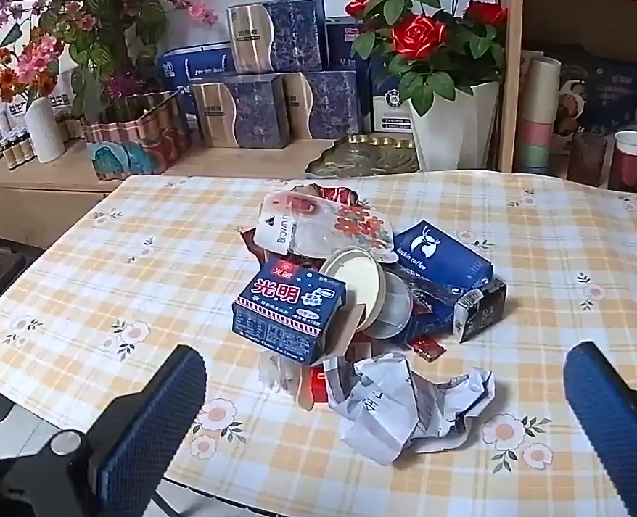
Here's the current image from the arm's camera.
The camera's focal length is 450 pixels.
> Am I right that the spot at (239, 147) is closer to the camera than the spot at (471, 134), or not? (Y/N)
N
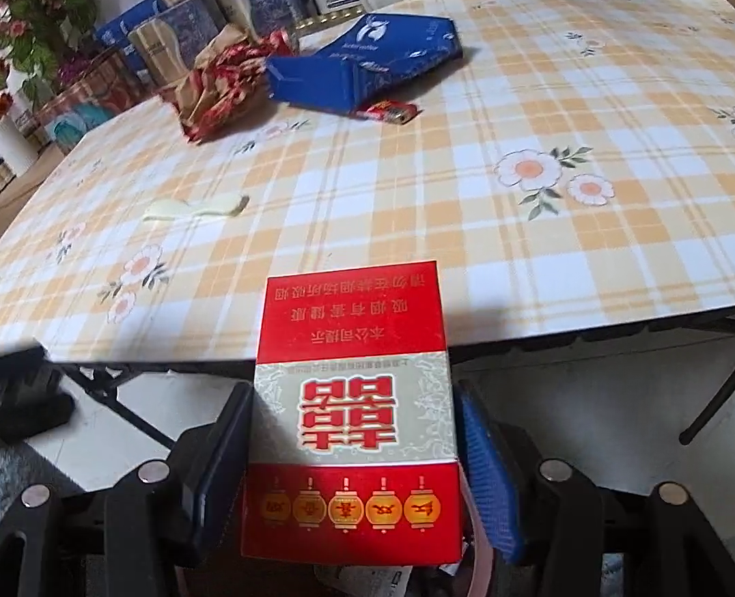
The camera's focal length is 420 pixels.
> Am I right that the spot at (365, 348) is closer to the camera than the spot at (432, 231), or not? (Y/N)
Y
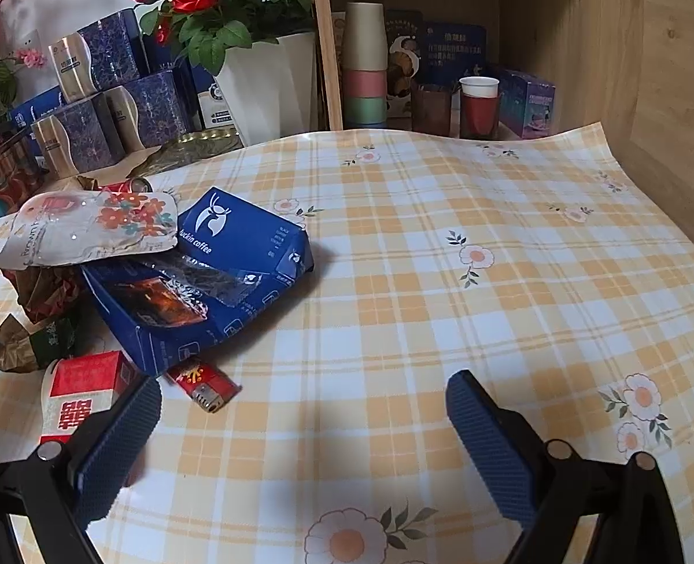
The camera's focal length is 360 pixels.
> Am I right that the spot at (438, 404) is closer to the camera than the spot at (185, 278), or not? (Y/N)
Y
